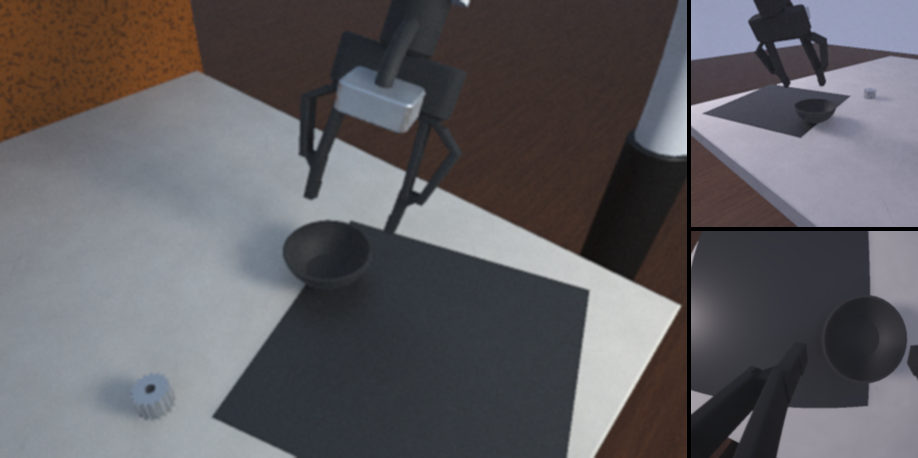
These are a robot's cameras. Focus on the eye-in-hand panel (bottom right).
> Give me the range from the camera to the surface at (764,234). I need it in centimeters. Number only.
19.1
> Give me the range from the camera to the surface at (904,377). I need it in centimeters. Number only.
18.9
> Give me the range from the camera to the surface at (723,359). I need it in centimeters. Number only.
20.7
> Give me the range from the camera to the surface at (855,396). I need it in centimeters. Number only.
19.5
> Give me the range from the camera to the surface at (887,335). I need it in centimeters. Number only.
17.7
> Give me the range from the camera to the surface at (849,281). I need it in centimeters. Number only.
18.6
